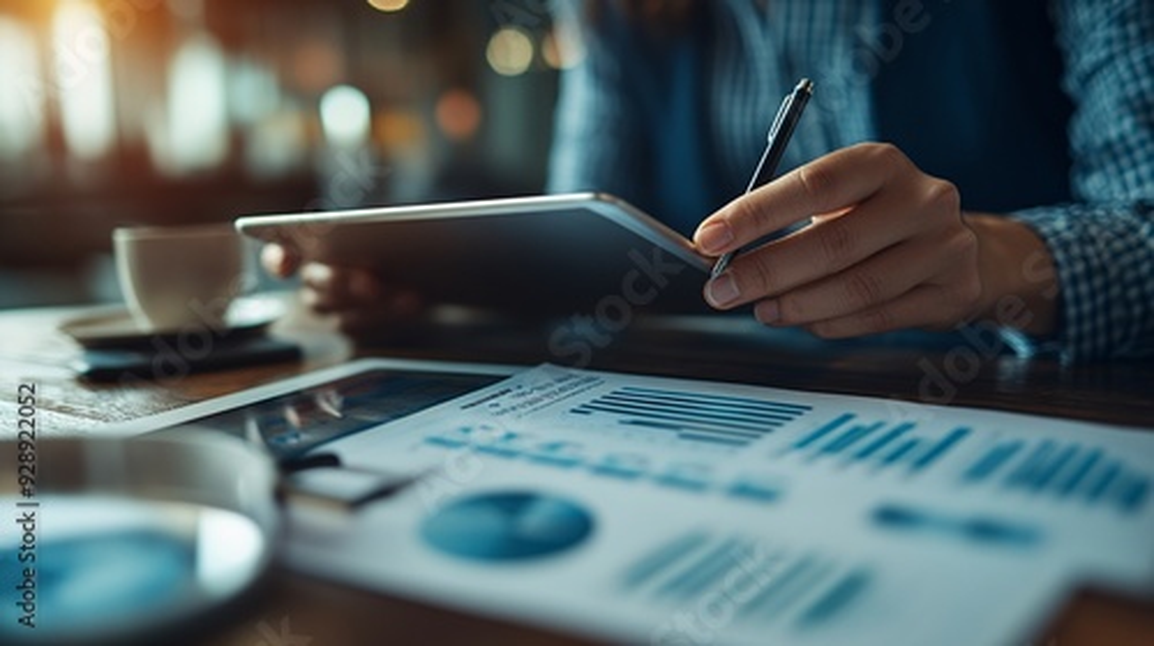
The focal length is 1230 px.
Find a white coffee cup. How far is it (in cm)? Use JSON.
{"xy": [178, 273], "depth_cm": 75.6}
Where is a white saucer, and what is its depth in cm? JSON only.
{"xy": [139, 335], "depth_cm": 72.8}
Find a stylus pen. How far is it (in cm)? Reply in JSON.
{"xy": [774, 148], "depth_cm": 61.4}
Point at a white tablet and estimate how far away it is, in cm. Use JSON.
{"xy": [508, 250], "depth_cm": 64.8}
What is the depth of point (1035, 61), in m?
0.998
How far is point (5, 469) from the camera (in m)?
0.437
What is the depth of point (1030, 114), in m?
1.011
